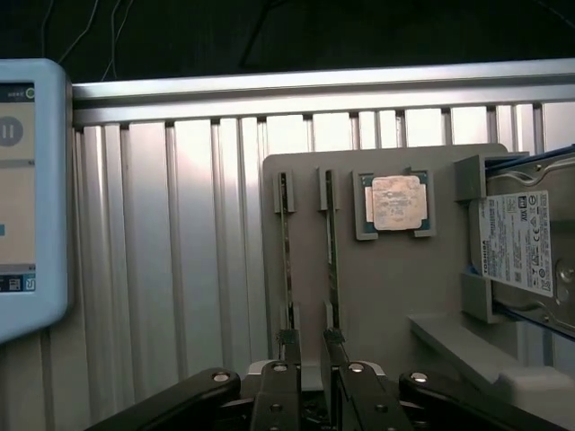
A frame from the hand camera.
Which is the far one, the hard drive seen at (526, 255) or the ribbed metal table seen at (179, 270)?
the ribbed metal table
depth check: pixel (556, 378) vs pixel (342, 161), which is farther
pixel (342, 161)
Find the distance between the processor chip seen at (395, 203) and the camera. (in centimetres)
28.3 cm
